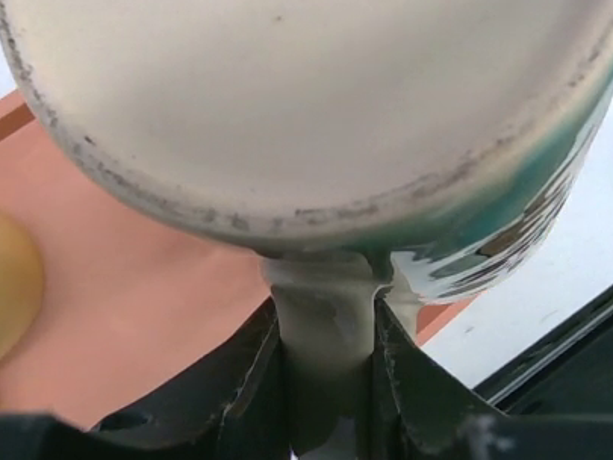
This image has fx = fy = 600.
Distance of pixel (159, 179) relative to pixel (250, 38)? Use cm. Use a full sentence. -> The distance from pixel (250, 38) to pixel (159, 179) is 2.2 centimetres.
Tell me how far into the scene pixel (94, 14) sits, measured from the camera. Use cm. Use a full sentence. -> The camera is separated from pixel (94, 14) by 8.5 centimetres.
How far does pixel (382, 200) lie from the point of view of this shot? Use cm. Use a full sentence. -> In camera coordinates, pixel (382, 200) has a depth of 7.4 centimetres.
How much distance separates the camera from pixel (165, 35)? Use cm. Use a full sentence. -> In camera coordinates, pixel (165, 35) has a depth of 8.3 centimetres.
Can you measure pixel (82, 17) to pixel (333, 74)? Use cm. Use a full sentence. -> Measured in 3D, the distance from pixel (82, 17) to pixel (333, 74) is 3.7 centimetres.
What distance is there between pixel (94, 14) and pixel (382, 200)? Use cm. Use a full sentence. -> The vector from pixel (94, 14) to pixel (382, 200) has a length of 4.8 centimetres.
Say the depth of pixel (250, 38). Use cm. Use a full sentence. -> The z-distance from the camera to pixel (250, 38) is 8.1 centimetres.
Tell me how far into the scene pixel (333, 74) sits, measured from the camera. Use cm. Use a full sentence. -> The camera is separated from pixel (333, 74) by 7.7 centimetres.
